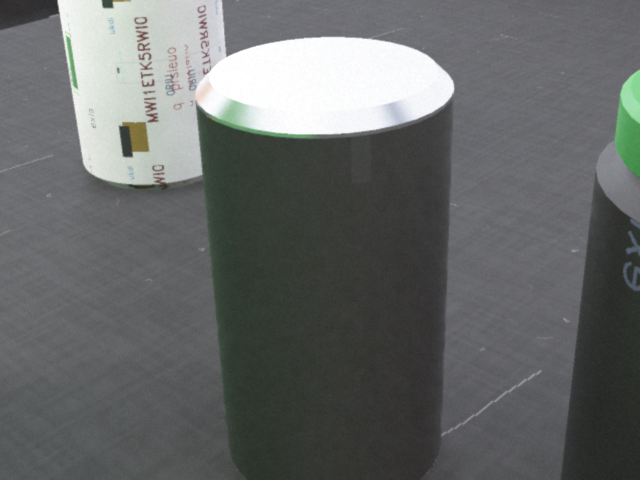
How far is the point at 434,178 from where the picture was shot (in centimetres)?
24.1

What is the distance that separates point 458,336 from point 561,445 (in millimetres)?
66

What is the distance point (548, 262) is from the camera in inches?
15.87

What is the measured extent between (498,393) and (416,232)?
0.11 m

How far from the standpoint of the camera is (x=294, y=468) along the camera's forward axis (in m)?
0.27

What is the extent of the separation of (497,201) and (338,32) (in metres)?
0.29

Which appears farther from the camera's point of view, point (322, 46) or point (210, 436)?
point (210, 436)

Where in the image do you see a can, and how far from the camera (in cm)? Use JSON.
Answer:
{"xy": [329, 255], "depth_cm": 23.6}

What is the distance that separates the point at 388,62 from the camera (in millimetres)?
253

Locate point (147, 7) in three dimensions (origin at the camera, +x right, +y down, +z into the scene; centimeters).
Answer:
(-7.6, -10.2, 42.9)

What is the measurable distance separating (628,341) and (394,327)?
6.1 centimetres

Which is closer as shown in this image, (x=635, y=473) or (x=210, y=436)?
(x=635, y=473)

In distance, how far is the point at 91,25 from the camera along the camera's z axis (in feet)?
1.43

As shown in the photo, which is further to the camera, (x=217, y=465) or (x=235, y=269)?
(x=217, y=465)

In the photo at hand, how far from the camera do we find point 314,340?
248 mm

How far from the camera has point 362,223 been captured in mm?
233

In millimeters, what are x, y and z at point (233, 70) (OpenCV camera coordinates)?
(-22, -44, 251)

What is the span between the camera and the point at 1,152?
0.53 m
